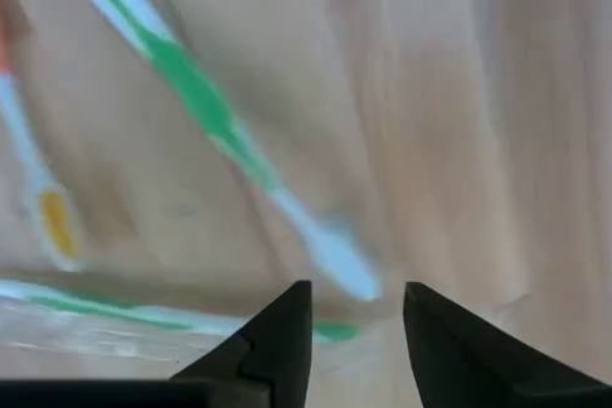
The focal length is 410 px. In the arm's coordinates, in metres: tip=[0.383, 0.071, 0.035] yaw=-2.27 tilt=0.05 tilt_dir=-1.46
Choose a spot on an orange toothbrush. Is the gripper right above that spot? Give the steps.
Orange toothbrush: pixel (20, 139)
Spot straight below the gripper: (344, 238)
Offset right in the picture: about -0.109 m
Offset up in the picture: about 0.038 m
Picture right, in the arm's axes = (cos(yaw), sin(yaw)) = (cos(-2.27), sin(-2.27)) = (-0.644, -0.765)
Picture up, in the arm's axes = (-sin(yaw), cos(yaw)) = (0.765, -0.644)
Move = offset right * picture right + offset up * picture up = -0.109 * (-0.644, -0.765) + 0.038 * (0.765, -0.644) = (0.099, 0.059) m
Target = tip + move = (0.383, 0.071) + (0.099, 0.059) = (0.482, 0.130) m
Length of the move = sqrt(0.099^2 + 0.059^2) = 0.115 m
Lined up (within 0.02 m)? 0.115 >= 0.02, so no
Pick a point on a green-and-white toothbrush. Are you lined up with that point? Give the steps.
Green-and-white toothbrush: pixel (226, 120)
Spot straight below the gripper: (344, 238)
Offset right in the picture: about -0.040 m
Offset up in the picture: about 0.043 m
Picture right, in the arm's axes = (cos(yaw), sin(yaw)) = (cos(-2.27), sin(-2.27)) = (-0.644, -0.765)
Picture up, in the arm's axes = (-sin(yaw), cos(yaw)) = (0.765, -0.644)
Move = offset right * picture right + offset up * picture up = -0.040 * (-0.644, -0.765) + 0.043 * (0.765, -0.644) = (0.059, 0.003) m
Target = tip + move = (0.383, 0.071) + (0.059, 0.003) = (0.442, 0.074) m
Length of the move = sqrt(0.059^2 + 0.003^2) = 0.059 m
Lined up (within 0.02 m)? 0.059 >= 0.02, so no
